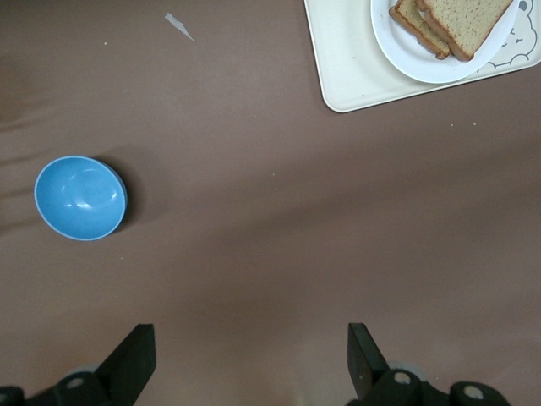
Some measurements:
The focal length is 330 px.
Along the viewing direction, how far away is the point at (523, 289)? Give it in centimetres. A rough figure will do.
64
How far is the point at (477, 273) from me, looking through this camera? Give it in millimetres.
623
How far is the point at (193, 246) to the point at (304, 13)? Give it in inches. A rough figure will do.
17
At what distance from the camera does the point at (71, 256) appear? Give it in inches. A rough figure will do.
23
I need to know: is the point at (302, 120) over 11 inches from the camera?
Yes.
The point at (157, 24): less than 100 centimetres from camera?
Yes.
